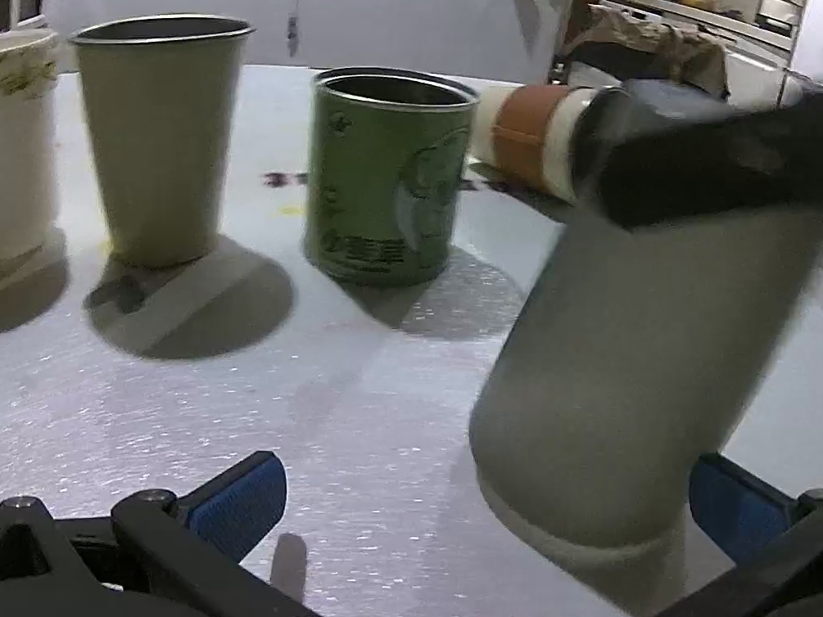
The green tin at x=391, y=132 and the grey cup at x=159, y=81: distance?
4 inches
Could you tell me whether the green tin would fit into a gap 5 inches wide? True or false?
true
